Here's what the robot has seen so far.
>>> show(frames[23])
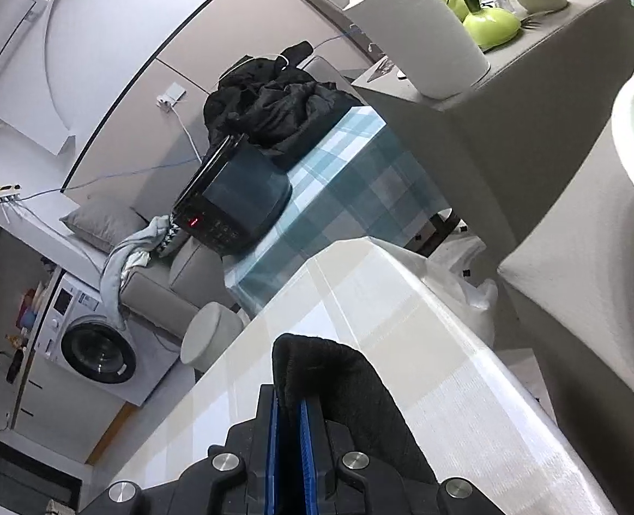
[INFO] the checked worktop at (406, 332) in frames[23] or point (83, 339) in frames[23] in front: the checked worktop at (406, 332) in frames[23]
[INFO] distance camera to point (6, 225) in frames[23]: 1.25m
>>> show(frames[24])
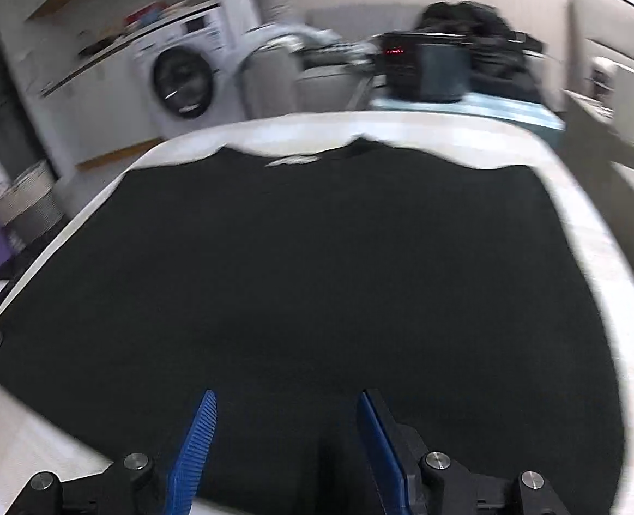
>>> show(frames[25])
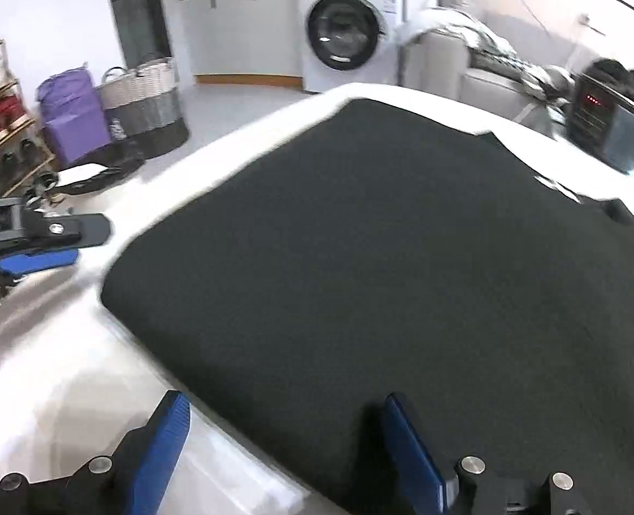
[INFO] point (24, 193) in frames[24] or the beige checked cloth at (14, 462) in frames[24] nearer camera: the beige checked cloth at (14, 462) in frames[24]
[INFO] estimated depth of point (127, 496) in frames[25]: 0.05m
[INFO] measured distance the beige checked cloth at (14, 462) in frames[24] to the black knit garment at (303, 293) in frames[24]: 0.28m
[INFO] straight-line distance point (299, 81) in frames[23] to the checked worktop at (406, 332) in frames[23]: 1.30m
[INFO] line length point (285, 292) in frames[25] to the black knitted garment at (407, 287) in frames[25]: 0.07m
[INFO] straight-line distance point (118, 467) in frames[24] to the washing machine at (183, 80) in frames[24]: 2.18m
